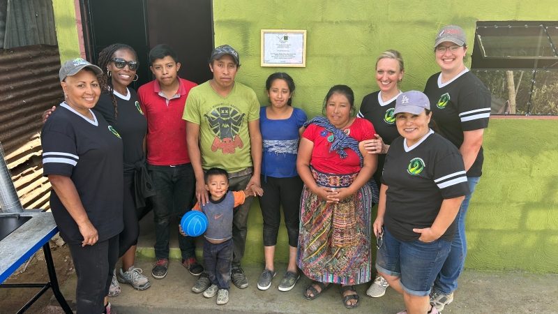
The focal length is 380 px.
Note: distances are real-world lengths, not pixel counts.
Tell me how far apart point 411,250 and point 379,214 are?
0.41m

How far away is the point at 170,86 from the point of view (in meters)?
3.24

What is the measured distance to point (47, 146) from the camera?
7.26 ft

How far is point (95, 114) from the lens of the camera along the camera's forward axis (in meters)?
2.55

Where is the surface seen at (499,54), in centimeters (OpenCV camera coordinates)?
(200, -93, 340)

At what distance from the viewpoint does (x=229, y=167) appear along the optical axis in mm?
3244

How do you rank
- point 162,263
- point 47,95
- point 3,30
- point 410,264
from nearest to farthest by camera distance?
point 410,264 < point 162,263 < point 3,30 < point 47,95

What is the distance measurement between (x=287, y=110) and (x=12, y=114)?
3808mm

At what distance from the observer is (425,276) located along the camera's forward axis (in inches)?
99.6

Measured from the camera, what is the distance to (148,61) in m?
4.75

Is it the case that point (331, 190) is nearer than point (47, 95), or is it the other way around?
point (331, 190)

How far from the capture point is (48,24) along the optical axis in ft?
18.0

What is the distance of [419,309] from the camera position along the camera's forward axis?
8.75 ft

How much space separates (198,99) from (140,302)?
6.00 feet

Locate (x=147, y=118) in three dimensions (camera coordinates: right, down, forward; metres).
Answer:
(-1.14, -0.33, 3.26)

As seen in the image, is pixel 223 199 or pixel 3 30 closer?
pixel 223 199

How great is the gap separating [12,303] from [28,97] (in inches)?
115

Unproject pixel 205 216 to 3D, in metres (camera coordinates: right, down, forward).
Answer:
(-0.61, 0.50, 3.12)

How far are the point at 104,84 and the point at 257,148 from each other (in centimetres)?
130

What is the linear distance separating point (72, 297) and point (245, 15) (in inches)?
117

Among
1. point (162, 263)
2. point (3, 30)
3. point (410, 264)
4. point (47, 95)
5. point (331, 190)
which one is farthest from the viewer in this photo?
point (47, 95)

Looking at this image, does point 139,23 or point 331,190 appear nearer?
point 331,190

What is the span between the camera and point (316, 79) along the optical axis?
344 cm
